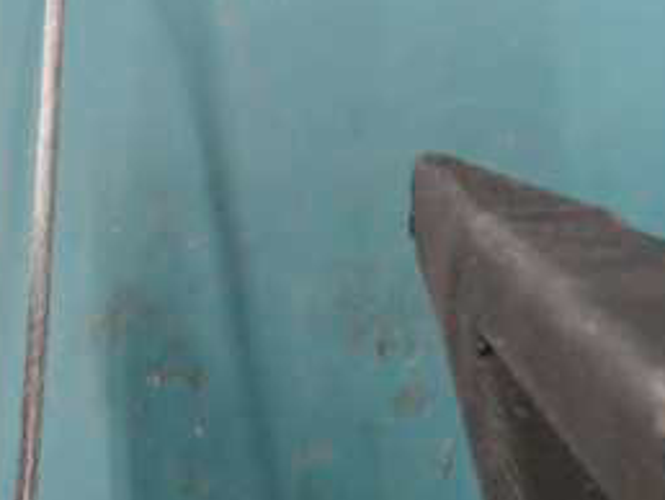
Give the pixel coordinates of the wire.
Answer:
(42, 261)

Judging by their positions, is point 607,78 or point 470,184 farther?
point 607,78

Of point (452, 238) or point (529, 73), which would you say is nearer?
point (452, 238)

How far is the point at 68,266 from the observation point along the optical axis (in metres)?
0.198

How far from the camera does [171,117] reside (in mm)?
202

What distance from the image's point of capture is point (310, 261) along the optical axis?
0.655 feet

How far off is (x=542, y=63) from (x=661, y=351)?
10.9 cm

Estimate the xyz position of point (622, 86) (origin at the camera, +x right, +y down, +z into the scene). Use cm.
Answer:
(3.5, -2.0, 20.6)

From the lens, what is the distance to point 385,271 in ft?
0.655

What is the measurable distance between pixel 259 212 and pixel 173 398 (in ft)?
0.079

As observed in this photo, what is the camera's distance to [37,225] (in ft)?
0.649

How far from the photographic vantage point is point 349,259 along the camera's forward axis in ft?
0.656

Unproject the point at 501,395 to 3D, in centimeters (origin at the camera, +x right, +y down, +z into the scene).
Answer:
(1.3, 1.1, 13.4)

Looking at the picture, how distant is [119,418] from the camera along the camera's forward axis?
19.5 cm

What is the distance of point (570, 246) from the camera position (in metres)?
0.121

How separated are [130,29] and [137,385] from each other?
4.4cm

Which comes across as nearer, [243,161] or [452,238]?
[452,238]

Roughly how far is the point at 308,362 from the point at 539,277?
0.270ft
